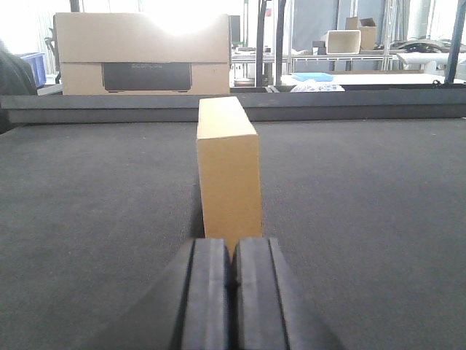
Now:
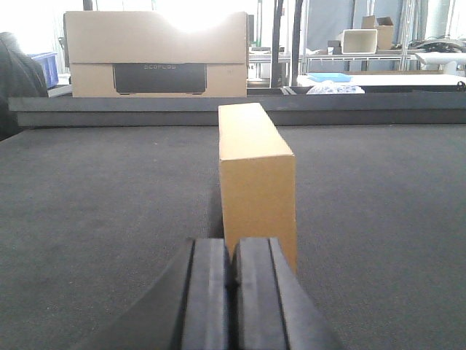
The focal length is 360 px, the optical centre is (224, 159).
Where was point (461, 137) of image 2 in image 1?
[428, 130]
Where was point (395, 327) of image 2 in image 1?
[346, 280]
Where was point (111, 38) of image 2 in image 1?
[100, 38]
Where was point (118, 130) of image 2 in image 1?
[107, 126]
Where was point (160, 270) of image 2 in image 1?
[148, 242]
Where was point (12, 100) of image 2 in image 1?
[3, 99]
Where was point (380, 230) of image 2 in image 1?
[343, 207]
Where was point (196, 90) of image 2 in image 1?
[182, 88]
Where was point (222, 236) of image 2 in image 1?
[204, 215]
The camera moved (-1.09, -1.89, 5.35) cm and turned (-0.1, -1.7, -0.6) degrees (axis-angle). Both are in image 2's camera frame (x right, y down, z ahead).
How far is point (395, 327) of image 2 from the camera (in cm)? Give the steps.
In image 1: (346, 280)
Lens distortion: small
Corrected for the turn = (346, 280) rotated by (0.1, 1.7, 0.6) degrees = (357, 282)
Disparity in y = 282 − 327 = -45 px
Pixels from centre = 282 − 159 = 123 px
Depth = (focal length × move down − pixels from centre × move ahead) / disparity = (360 × (-1.89) − 123 × 5.35) / (-45) = (-680.4 − 658.05) / (-45) = -1338.45 / (-45) = 29.7 cm
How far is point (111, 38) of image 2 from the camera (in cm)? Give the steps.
In image 1: (100, 38)
Lens distortion: small
Corrected for the turn = (100, 38) rotated by (0.1, 1.7, 0.6) degrees = (113, 37)
Disparity in x = 113 − 111 = 2 px, too small to triangulate
Depth ≈ 95.0 cm
